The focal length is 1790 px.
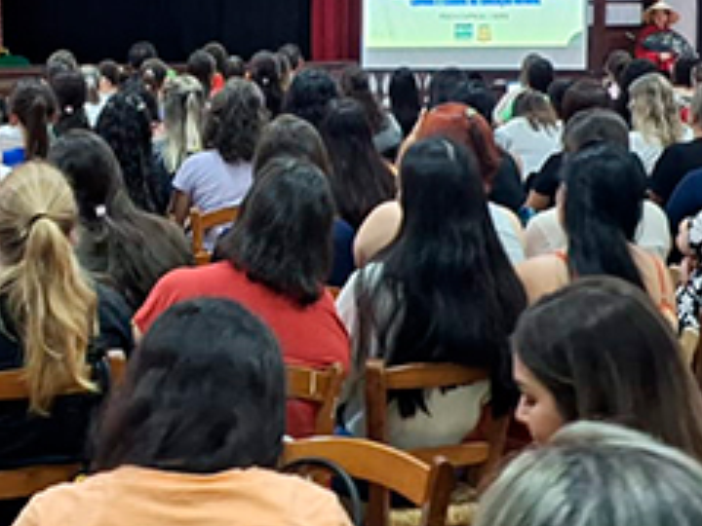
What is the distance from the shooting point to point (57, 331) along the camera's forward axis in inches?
127

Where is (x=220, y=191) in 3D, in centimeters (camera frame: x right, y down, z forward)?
(-46, -25, 632)

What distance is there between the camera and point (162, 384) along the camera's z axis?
2242 millimetres

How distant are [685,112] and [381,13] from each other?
6.28 metres

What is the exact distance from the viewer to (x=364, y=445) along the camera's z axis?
2801mm

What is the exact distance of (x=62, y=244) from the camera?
130 inches

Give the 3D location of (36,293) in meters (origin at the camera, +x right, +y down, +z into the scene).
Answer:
(-0.58, 0.06, 3.26)

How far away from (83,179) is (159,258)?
0.98 ft

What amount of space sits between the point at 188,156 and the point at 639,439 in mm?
5860

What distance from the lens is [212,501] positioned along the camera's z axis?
2150 millimetres

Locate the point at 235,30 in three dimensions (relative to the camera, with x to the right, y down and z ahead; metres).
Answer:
(-1.11, -2.22, 17.16)

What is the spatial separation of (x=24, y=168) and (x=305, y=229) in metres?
0.66

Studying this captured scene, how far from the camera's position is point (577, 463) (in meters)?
1.31

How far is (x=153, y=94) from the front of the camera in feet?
30.9

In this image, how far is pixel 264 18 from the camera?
16968mm

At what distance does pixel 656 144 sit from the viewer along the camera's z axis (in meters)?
7.12

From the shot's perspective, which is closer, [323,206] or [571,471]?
[571,471]

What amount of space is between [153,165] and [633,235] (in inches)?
110

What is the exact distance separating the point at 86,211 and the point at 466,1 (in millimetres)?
10681
